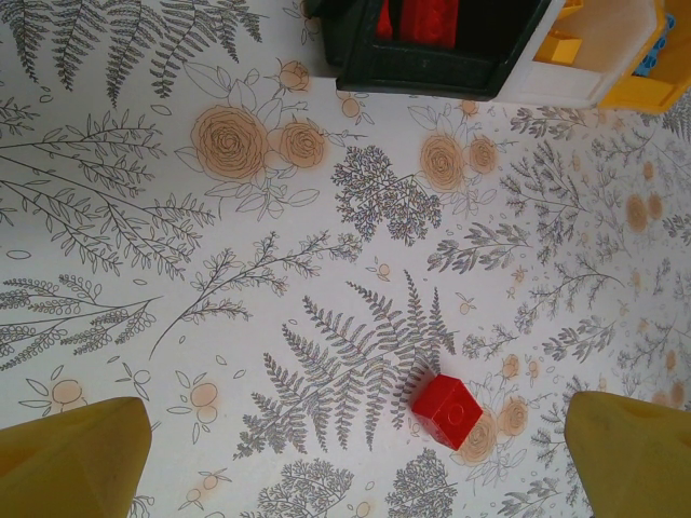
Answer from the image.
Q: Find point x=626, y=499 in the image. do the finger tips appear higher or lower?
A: In the image, the finger tips appear higher than point x=626, y=499.
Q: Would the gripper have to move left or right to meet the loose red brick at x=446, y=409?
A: From what I can see, right.
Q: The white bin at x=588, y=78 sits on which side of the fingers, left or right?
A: Right for the white bin at x=588, y=78.
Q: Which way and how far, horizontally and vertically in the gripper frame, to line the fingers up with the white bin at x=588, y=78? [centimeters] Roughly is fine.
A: It's 18cm right and 6cm up in the gripper's frame.
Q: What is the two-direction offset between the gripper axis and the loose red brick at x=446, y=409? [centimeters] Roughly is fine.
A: The gripper should go 6cm right and 12cm down.
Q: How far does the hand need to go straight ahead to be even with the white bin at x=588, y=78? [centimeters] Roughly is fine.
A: It's 27cm.
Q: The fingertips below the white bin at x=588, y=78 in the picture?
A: Yes.
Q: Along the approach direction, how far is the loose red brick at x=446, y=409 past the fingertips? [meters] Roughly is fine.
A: About 0.12m along the axis.
